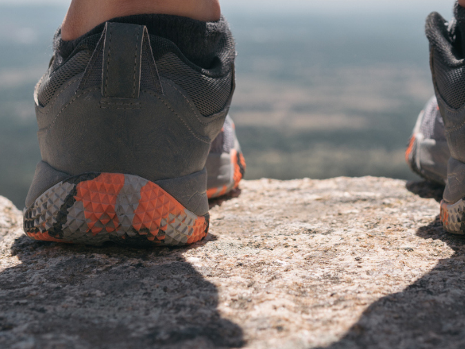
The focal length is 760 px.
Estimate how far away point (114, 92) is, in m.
0.309
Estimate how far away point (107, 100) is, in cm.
30.9
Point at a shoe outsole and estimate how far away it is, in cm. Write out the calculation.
Location: (112, 213)
Edges: (26, 209), (208, 219)
Apparent span = sqrt((208 - 26)^2 + (219 - 209)^2) = 182 px
True span: about 7.2 cm
Depth = focal length * true span / apparent span = 760 * 7.2 / 182 = 30.1 cm
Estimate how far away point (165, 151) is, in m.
0.315
